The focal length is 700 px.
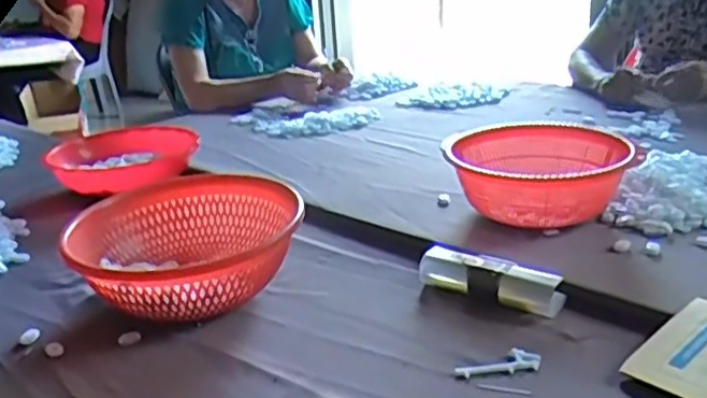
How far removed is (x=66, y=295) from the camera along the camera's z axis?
850mm

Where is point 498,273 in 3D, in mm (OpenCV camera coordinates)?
(158, 82, 768)

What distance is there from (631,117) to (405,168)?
1.754 feet

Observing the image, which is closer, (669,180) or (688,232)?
(688,232)

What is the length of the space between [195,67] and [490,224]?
1.20 metres

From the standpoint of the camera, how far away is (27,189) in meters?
1.35

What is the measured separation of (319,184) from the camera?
3.865ft

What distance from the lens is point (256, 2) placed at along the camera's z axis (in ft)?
6.88

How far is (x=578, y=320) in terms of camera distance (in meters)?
0.72

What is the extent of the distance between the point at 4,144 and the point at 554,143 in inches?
46.01

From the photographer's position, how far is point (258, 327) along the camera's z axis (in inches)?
29.32

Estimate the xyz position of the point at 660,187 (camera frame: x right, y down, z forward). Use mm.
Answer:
(412, -15, 943)

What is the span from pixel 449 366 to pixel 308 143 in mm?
817

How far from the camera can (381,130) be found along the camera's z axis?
1.47 m

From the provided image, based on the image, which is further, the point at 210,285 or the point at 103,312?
the point at 103,312

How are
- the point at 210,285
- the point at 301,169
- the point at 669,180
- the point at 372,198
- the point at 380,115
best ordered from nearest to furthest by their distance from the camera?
the point at 210,285 → the point at 669,180 → the point at 372,198 → the point at 301,169 → the point at 380,115

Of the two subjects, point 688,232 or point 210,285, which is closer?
point 210,285

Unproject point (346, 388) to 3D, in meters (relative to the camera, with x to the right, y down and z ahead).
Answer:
(-0.006, 0.172, 0.637)

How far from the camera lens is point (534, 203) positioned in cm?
89.4

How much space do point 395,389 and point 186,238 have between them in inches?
16.05

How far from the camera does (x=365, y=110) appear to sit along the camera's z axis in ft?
5.13

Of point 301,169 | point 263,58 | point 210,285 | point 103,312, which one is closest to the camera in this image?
point 210,285

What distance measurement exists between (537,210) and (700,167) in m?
0.32
